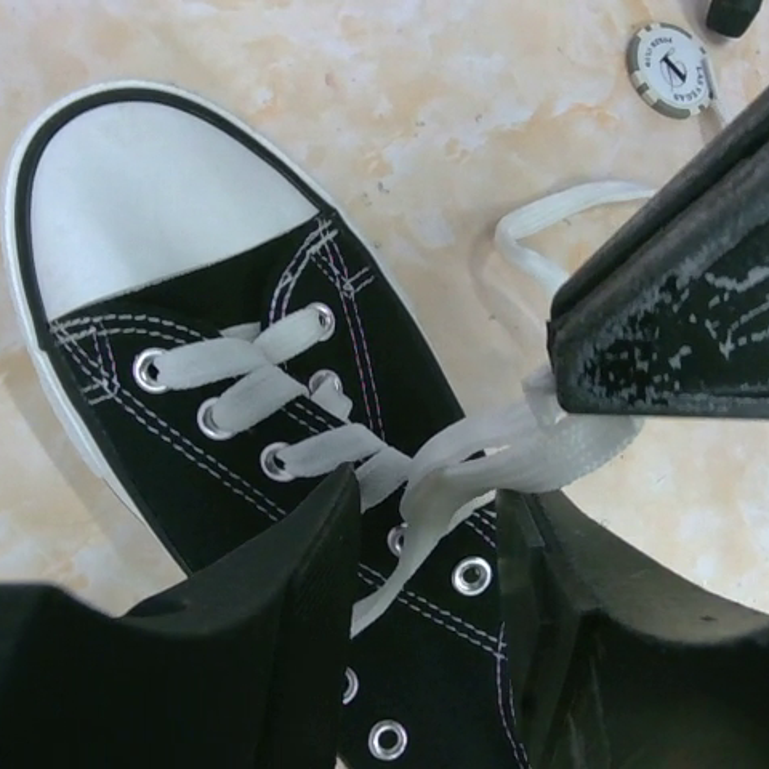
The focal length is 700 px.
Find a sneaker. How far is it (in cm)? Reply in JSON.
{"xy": [233, 359], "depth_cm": 15.0}
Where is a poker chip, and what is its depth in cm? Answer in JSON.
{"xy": [667, 55], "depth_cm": 27.2}
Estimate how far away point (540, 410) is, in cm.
11.4
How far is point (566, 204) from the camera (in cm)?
24.4
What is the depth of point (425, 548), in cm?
15.2
